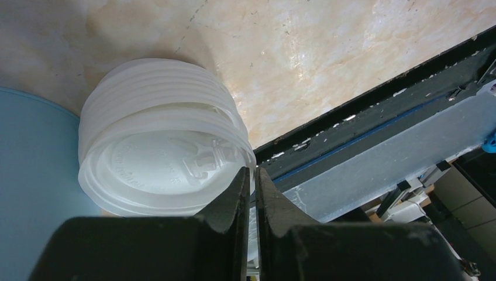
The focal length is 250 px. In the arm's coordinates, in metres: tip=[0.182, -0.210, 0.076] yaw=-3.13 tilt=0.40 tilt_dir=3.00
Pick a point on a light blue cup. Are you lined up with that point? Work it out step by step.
Light blue cup: at (44, 198)
Going straight down, the gripper lands at: (246, 160)
Offset right in the image ≈ -0.100 m
Offset up in the image ≈ 0.021 m (measured in the arm's xy plane; from this camera angle, the point appears below the landing spot)
Image right, in the arm's axes = (cos(yaw), sin(yaw)) = (cos(-3.13), sin(-3.13)) = (-1.000, -0.012)
Image up, in the arm's axes = (-sin(yaw), cos(yaw)) = (0.012, -1.000)
Move = offset right × image right + offset up × image up = -0.100 × (-1.000, -0.012) + 0.021 × (0.012, -1.000) = (0.100, -0.020) m
New position = tip + move = (0.182, -0.210) + (0.100, -0.020) = (0.282, -0.230) m
Distance to move = √(0.100² + (-0.020)²) = 0.102 m
Lined up (within 0.02 m)? 0.102 ≥ 0.02, so no
